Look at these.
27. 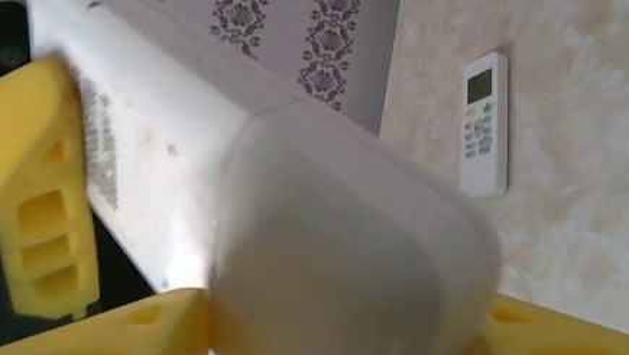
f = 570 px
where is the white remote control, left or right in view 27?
right
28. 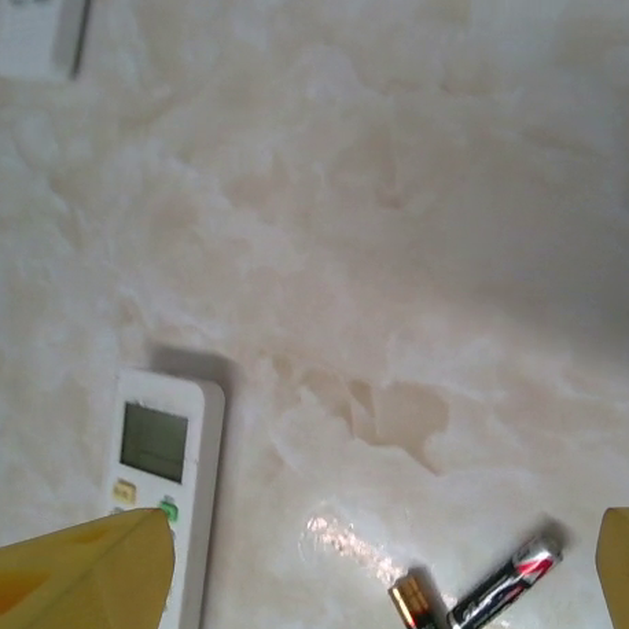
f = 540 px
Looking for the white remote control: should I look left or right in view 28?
left
